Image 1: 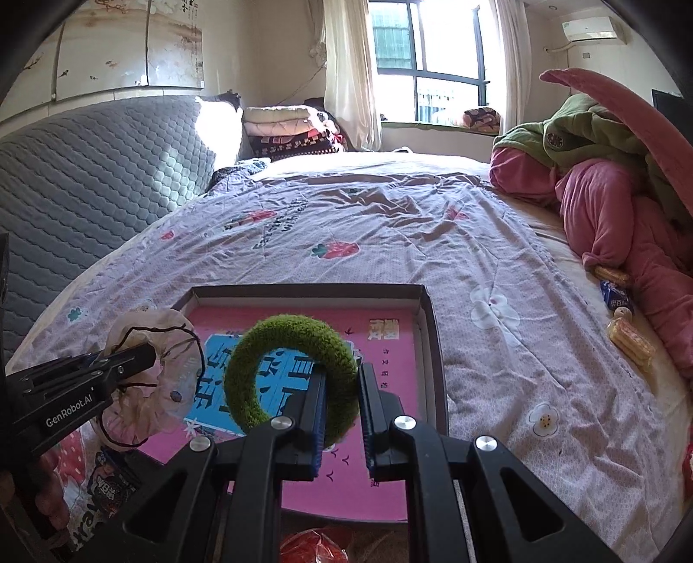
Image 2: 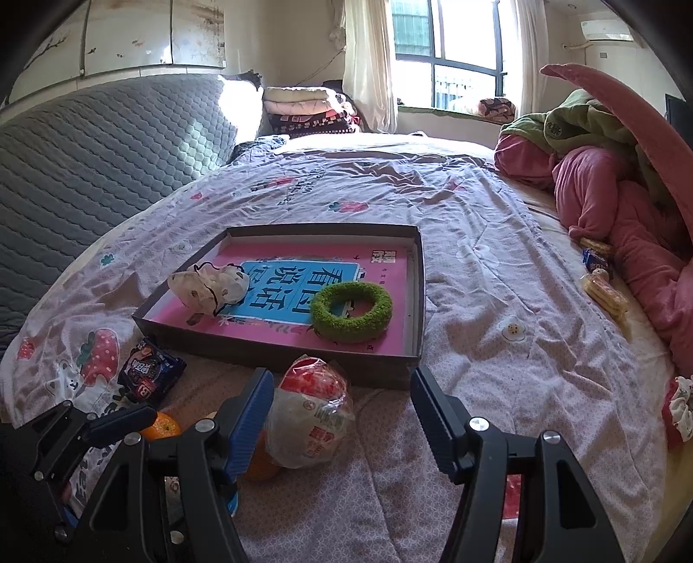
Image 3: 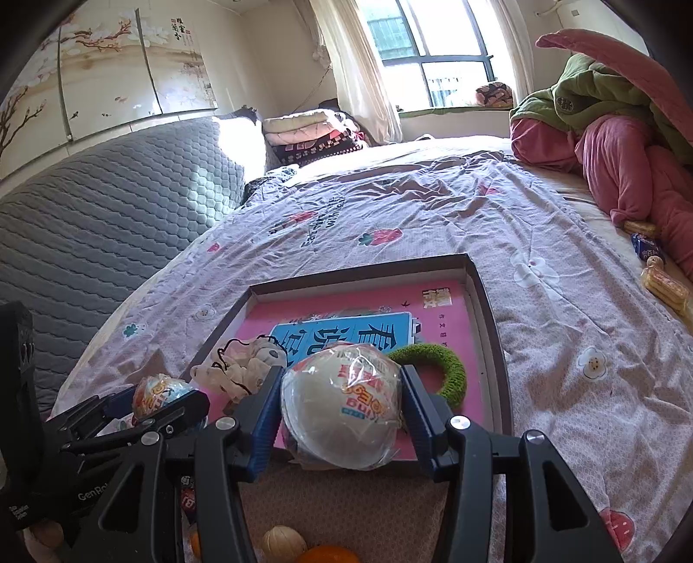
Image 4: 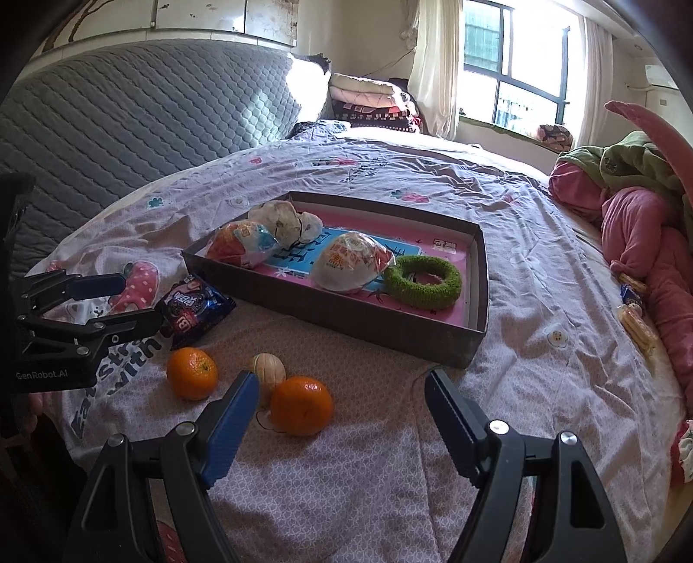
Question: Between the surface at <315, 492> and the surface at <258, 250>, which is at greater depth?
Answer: The surface at <258, 250>.

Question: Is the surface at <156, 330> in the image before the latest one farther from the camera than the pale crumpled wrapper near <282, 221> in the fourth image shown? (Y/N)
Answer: Y.

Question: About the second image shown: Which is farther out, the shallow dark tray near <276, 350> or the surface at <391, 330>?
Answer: The surface at <391, 330>.

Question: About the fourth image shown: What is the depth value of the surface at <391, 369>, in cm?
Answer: Around 18.5 cm.

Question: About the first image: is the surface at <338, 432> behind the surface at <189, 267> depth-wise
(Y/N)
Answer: N.

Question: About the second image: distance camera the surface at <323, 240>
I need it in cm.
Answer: Around 37.5 cm.

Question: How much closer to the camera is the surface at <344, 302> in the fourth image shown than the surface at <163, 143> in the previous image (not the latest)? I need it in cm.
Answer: 59.3 cm.

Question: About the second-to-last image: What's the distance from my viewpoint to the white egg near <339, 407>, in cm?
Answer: Around 8.7 cm.

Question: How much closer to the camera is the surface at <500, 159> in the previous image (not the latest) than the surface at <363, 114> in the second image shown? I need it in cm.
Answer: 140.0 cm.

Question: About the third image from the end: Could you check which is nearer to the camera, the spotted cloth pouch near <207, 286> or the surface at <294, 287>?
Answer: The spotted cloth pouch near <207, 286>.

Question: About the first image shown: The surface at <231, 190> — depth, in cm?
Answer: Around 84.0 cm.

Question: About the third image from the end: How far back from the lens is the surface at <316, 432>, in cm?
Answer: Around 13.3 cm.

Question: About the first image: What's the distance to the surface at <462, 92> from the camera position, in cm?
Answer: Around 230.5 cm.

